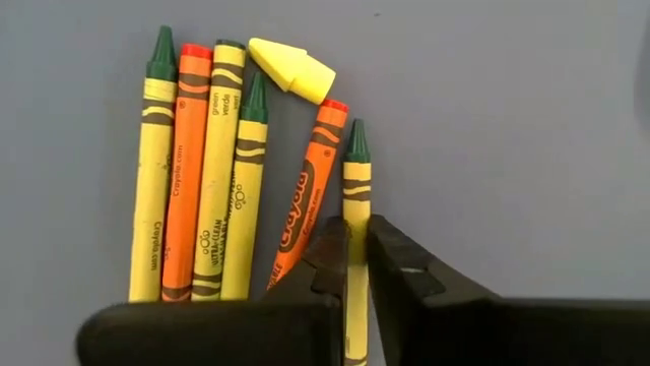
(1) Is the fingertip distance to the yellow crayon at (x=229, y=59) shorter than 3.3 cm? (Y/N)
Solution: N
